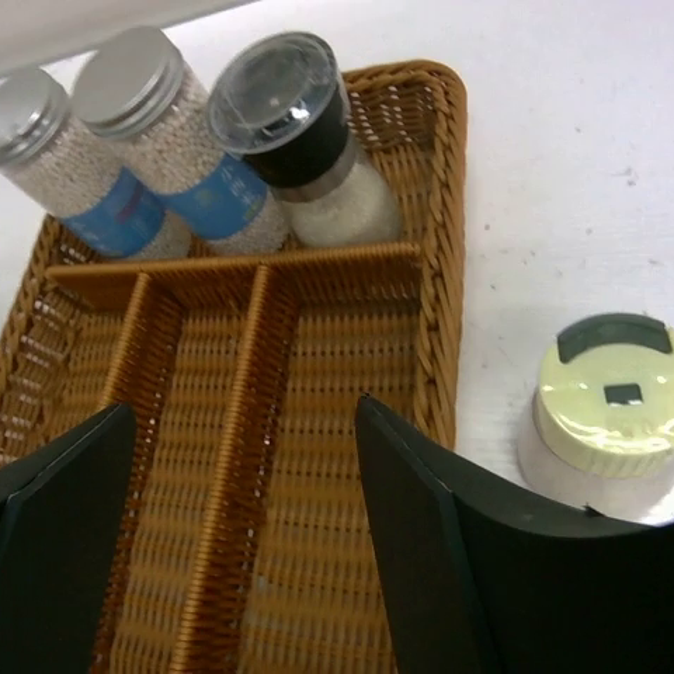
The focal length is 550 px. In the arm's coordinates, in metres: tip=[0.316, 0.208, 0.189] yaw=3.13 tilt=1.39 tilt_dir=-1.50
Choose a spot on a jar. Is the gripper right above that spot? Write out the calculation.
Jar: pixel (139, 97)
Going straight down, the gripper lands at: (390, 516)
Offset right in the picture ≈ -0.054 m
Offset up in the picture ≈ 0.162 m
Picture right, in the arm's axes = (cos(yaw), sin(yaw)) = (cos(3.13), sin(3.13)) = (-1.000, 0.012)
Picture up, in the arm's axes = (-sin(yaw), cos(yaw)) = (-0.012, -1.000)
Move = offset right * picture right + offset up * picture up = -0.054 * (-1.000, 0.012) + 0.162 * (-0.012, -1.000) = (0.052, -0.163) m
Goal = tip + move = (0.316, 0.208) + (0.052, -0.163) = (0.368, 0.045) m
Length of the move = sqrt(0.052^2 + (-0.163)^2) = 0.171 m
Lined up (within 0.02 m)? 0.171 >= 0.02, so no
